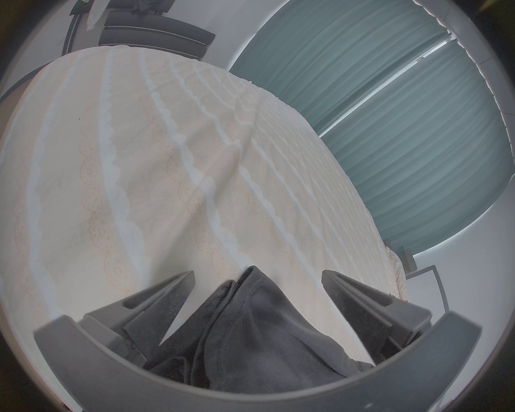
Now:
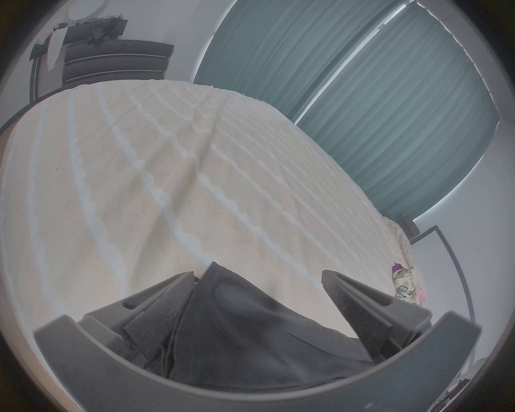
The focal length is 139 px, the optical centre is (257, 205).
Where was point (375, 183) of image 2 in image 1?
[384, 212]
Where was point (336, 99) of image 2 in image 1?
[364, 122]
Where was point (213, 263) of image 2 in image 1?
[254, 268]
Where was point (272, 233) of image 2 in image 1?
[301, 243]
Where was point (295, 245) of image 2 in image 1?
[318, 260]
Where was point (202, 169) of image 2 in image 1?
[243, 162]
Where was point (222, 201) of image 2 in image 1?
[261, 201]
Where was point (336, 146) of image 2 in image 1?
[354, 168]
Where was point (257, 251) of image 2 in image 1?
[288, 259]
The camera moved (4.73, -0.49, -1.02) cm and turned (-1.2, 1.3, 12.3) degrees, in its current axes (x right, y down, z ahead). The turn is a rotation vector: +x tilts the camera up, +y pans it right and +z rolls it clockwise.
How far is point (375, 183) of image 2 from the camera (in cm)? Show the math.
In image 1: (384, 212)
Lens distortion: too large to triangulate
Estimated depth ≈ 122.8 cm
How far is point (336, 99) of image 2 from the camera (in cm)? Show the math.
In image 1: (364, 122)
Lens distortion: too large to triangulate
Estimated depth ≈ 102.2 cm
